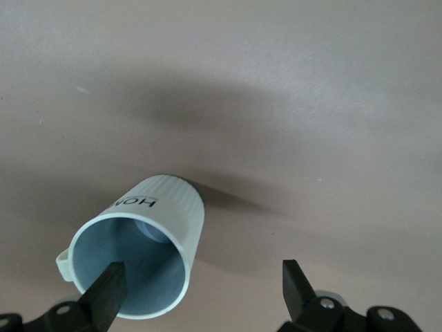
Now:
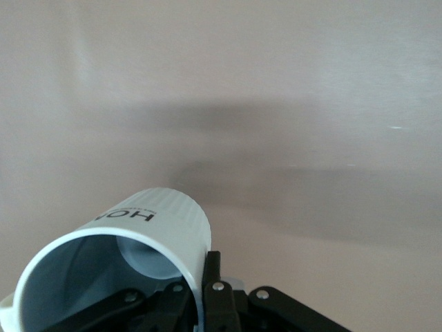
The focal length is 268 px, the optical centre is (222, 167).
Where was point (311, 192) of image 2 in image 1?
[0, 140]
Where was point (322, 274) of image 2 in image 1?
[14, 232]
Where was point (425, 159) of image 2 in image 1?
[103, 126]
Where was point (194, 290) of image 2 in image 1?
on the gripper
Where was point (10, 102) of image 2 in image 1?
out of view
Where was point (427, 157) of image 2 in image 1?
[104, 124]
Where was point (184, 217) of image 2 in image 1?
moved
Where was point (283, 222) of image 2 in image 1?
out of view
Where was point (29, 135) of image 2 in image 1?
out of view
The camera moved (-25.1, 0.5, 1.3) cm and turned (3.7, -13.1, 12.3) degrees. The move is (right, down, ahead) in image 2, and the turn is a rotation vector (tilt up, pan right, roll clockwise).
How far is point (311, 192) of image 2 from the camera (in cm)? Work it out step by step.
Same point in image 1: (0, 140)
Lens distortion: small
With the camera's turn undone = (0, 140) rotated by (-3.7, 13.1, -12.3) degrees = (89, 195)
Shift in x = 89 − 311 = -222 px
Pixels from centre = 89 − 222 = -133 px
Depth = (focal length × move right − pixels from centre × move ahead) / shift = (268 × (-25.1) − (-133) × 1.3) / (-222) = (-6726.8 − (-172.9)) / (-222) = -6553.9 / (-222) = 29.5 cm
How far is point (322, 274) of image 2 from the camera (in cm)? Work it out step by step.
Same point in image 1: (14, 232)
Lens distortion: small
With the camera's turn undone = (14, 232) rotated by (-3.7, 13.1, -12.3) degrees = (113, 274)
Shift in x = 113 − 322 = -209 px
Pixels from centre = 113 − 222 = -109 px
Depth = (focal length × move right − pixels from centre × move ahead) / shift = (268 × (-25.1) − (-109) × 1.3) / (-209) = (-6726.8 − (-141.7)) / (-209) = -6585.1 / (-209) = 31.5 cm
